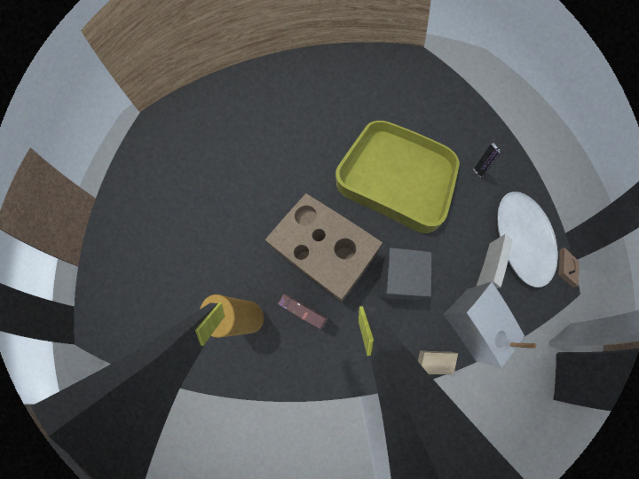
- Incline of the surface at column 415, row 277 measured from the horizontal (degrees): 0
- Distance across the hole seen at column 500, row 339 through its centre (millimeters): 20
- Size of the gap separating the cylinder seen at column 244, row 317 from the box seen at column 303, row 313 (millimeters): 35
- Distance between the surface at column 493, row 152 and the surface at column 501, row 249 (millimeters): 165
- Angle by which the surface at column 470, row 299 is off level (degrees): 90
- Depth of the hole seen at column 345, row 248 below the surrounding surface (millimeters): 34
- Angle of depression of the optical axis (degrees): 69
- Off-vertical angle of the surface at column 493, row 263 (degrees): 0
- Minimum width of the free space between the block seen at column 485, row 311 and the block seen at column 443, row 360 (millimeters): 21
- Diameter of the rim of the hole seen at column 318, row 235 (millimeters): 16
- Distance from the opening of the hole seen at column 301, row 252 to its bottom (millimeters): 25
